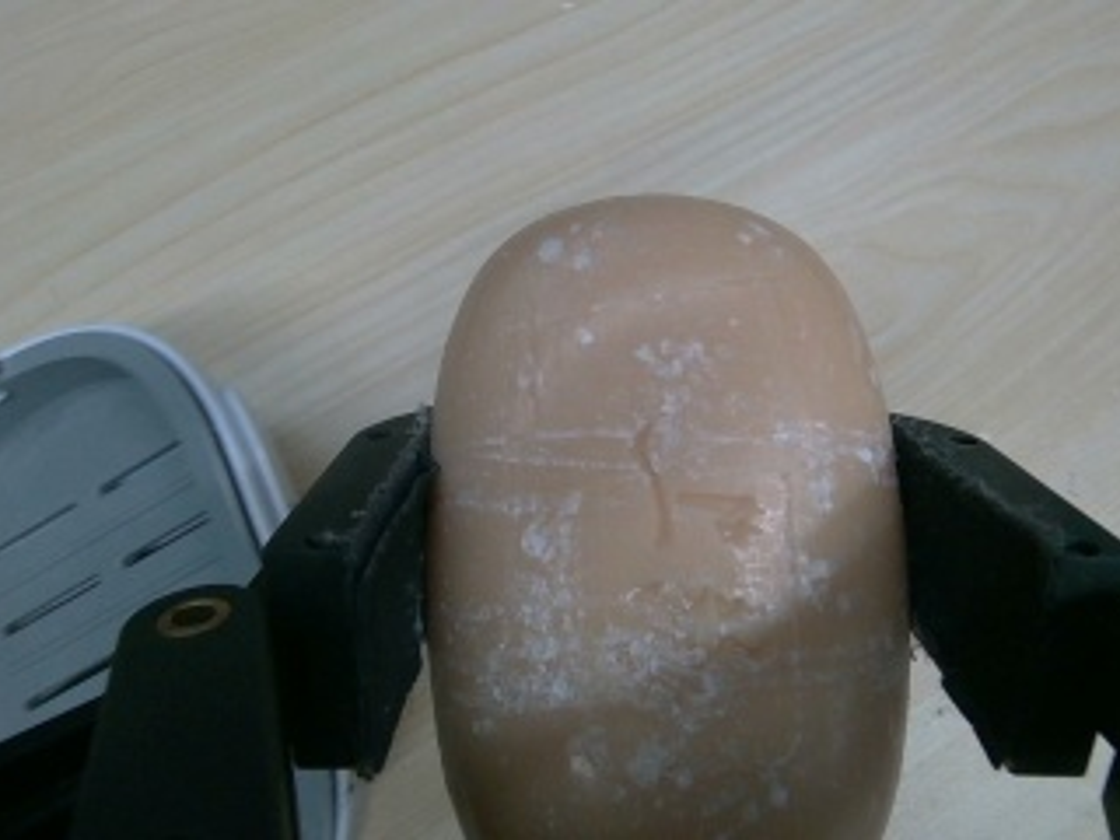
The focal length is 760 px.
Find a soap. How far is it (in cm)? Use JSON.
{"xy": [670, 614], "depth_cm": 7.3}
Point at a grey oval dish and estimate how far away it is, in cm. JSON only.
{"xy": [71, 495], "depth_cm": 17.4}
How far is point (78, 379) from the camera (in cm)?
17.1
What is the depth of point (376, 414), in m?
0.198
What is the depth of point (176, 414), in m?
0.158
